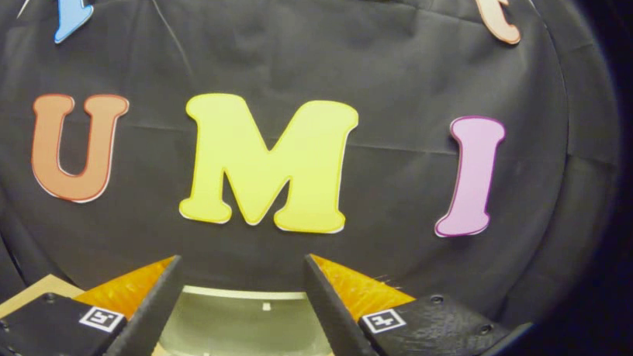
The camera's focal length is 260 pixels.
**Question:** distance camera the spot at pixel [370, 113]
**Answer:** 47 centimetres

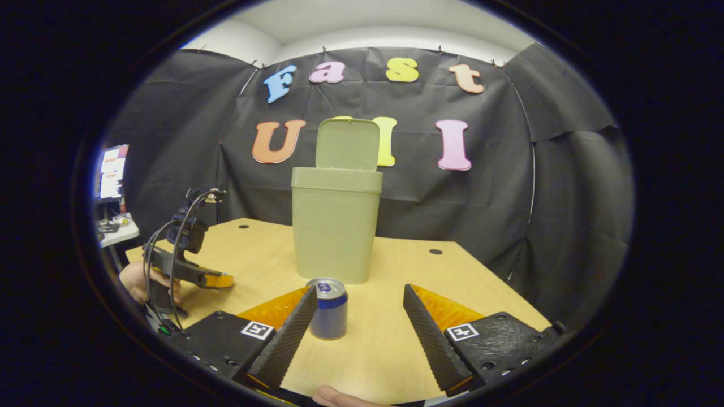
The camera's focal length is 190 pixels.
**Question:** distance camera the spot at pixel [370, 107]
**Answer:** 83 centimetres

